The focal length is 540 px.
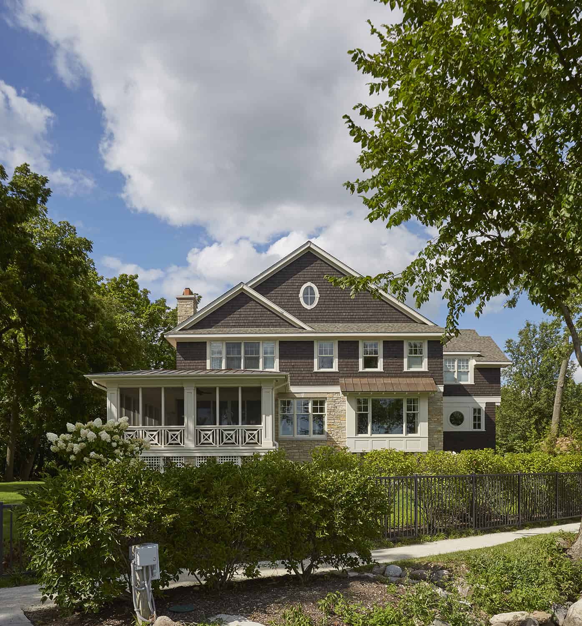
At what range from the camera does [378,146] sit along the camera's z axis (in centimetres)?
1102

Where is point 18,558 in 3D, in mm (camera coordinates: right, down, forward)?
(-4820, 4334, 9523)

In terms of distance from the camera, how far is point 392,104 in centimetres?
1045

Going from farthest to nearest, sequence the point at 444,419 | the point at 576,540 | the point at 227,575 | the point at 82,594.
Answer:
the point at 444,419 > the point at 576,540 > the point at 227,575 > the point at 82,594

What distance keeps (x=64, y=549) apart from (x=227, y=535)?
6.31 feet

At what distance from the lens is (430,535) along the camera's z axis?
11.7m

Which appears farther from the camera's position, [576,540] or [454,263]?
[454,263]

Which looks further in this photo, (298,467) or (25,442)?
(25,442)

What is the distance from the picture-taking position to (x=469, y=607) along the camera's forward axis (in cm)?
685

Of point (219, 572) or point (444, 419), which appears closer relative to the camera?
point (219, 572)

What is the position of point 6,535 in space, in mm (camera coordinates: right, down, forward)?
(-5864, 4584, 11094)

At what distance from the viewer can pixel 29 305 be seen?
19.4m

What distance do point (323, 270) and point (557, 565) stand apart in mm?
19260

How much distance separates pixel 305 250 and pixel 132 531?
69.5ft

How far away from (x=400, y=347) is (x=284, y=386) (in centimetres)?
593

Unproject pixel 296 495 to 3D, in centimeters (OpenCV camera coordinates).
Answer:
(7, 254, 753)

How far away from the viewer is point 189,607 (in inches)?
254

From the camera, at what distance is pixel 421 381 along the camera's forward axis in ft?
80.9

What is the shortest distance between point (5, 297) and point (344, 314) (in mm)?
14526

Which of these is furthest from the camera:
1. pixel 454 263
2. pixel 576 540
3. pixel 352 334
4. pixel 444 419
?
pixel 444 419

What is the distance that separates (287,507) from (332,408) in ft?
57.9

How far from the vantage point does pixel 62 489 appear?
6.29 m

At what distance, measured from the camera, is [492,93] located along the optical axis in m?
9.87
